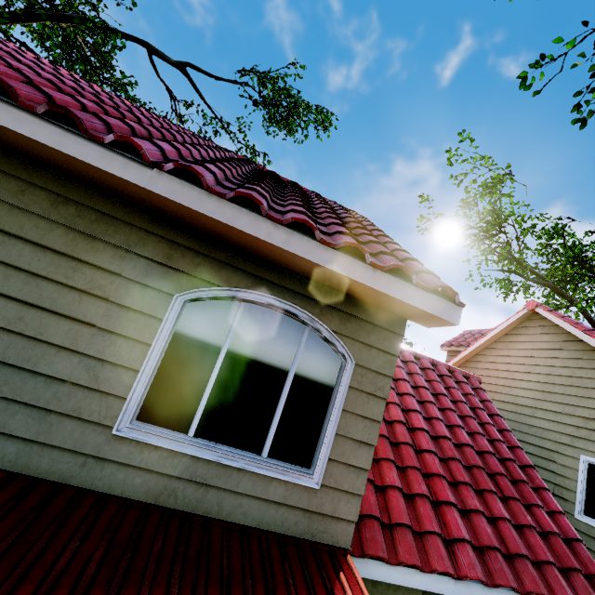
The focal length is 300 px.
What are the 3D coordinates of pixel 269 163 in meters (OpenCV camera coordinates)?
(-1.54, -7.27, 16.11)

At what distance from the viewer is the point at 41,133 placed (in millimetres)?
2344

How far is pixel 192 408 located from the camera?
283 cm

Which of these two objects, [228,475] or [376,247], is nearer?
[228,475]

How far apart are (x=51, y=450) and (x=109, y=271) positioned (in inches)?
61.6

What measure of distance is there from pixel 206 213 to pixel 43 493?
256 cm

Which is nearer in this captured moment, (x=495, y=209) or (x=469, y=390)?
(x=469, y=390)

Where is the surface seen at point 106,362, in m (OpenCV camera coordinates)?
(-1.70, 0.58, 2.65)

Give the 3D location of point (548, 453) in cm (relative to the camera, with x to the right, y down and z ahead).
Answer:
(662, 410, 783)

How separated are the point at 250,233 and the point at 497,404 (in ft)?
34.7

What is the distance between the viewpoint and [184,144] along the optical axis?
364 centimetres

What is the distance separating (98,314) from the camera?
2682 mm

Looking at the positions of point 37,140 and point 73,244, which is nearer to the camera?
point 37,140

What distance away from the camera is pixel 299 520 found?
9.47ft

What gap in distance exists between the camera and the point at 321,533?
2.92 meters

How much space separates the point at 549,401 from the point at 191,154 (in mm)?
10574

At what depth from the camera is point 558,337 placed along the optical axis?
8680 mm

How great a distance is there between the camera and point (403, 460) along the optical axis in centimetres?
495

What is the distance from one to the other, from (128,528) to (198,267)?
2210mm

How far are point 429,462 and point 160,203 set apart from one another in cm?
565

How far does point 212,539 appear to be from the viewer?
8.13 feet

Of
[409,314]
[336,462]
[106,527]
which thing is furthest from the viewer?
[409,314]

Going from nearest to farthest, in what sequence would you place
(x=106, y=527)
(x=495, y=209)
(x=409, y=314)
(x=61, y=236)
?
(x=106, y=527)
(x=61, y=236)
(x=409, y=314)
(x=495, y=209)
